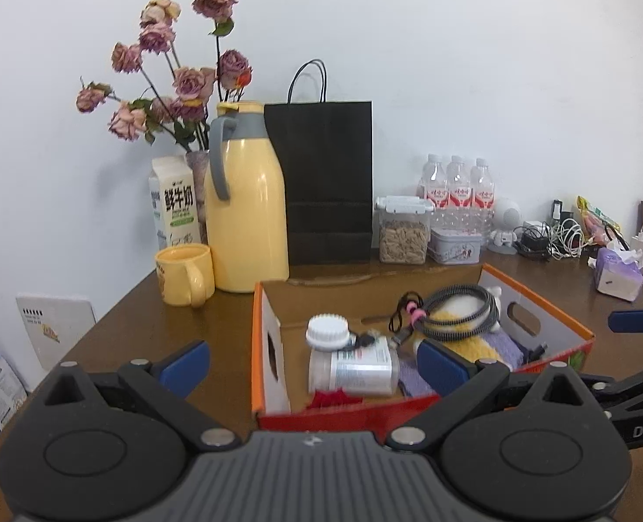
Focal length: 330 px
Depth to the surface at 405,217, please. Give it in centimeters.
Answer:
Approx. 62.6cm.
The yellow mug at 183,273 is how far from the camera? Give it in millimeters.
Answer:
Approx. 458mm.
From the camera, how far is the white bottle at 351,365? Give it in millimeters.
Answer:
Approx. 281mm.
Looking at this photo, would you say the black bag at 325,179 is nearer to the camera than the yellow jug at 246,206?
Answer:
No.
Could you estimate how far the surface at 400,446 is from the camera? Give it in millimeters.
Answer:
Approx. 57mm.
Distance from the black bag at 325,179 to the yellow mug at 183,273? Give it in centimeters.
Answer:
Approx. 32.3cm.
